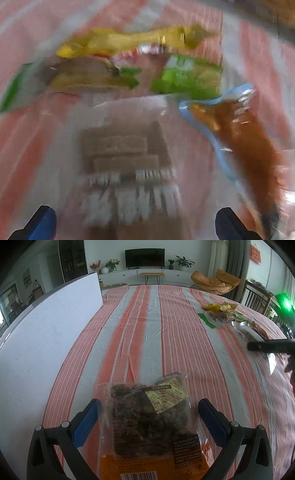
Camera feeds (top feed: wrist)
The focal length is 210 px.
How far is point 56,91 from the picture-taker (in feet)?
0.515

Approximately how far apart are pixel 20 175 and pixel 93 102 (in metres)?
0.075

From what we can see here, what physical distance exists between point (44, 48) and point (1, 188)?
0.146 metres

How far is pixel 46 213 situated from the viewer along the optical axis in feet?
0.293

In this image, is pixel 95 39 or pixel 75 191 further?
pixel 95 39

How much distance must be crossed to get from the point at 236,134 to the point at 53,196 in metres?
0.124

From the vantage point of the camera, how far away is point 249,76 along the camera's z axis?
0.201m

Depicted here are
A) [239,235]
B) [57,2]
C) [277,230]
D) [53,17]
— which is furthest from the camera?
[57,2]

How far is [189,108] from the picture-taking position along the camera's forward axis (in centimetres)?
14.8

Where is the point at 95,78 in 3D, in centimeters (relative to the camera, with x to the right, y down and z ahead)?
(-3.6, -3.0, 14.3)

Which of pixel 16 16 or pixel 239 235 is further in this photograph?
pixel 16 16

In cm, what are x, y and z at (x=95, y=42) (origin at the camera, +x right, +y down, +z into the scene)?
(-4.2, -6.6, 16.4)

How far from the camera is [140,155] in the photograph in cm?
13.4

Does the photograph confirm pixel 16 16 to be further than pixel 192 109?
Yes

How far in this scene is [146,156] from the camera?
13.4 cm

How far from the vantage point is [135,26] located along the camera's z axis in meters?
0.227

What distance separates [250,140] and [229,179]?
30mm

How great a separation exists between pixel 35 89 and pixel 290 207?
22.5 centimetres

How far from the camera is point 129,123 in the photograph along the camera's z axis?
14.8 cm

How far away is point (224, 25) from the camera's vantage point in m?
0.265

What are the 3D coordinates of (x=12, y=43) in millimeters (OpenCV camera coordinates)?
(-154, -97, 197)

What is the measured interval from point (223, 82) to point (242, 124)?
64 millimetres

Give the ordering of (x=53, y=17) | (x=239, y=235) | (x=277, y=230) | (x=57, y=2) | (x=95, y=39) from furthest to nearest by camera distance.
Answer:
(x=57, y=2)
(x=53, y=17)
(x=95, y=39)
(x=277, y=230)
(x=239, y=235)
